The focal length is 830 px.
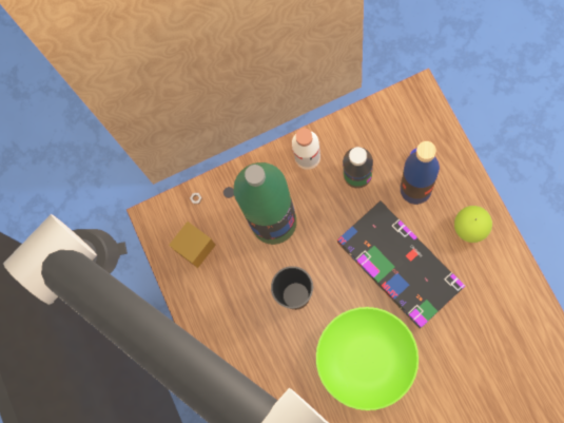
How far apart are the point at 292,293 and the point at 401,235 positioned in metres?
0.23

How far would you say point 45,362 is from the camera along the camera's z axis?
136.5 centimetres

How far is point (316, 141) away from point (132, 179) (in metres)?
1.03

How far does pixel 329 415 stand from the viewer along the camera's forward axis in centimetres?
146.5

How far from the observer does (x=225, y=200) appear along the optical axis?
5.180 feet

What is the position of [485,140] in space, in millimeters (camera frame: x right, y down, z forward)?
(576, -200, 2343)

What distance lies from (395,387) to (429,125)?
50.0 cm

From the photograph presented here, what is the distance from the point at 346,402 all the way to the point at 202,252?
0.37m

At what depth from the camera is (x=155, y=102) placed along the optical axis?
6.331ft

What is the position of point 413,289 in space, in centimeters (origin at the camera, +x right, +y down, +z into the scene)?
(23.6, 14.0, 147.4)

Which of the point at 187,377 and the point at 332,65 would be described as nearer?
the point at 187,377

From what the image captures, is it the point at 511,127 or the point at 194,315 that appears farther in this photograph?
the point at 511,127

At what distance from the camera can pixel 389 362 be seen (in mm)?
1475

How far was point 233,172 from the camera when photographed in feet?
5.22

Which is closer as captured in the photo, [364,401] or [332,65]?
[364,401]

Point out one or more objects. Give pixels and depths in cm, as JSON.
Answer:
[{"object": "bowl", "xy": [367, 359], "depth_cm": 147.9}, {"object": "cup", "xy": [292, 287], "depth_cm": 152.3}, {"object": "bottle", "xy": [266, 203], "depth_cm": 130.7}]

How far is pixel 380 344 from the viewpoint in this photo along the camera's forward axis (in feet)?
4.87

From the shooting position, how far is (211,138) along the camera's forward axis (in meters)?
2.27
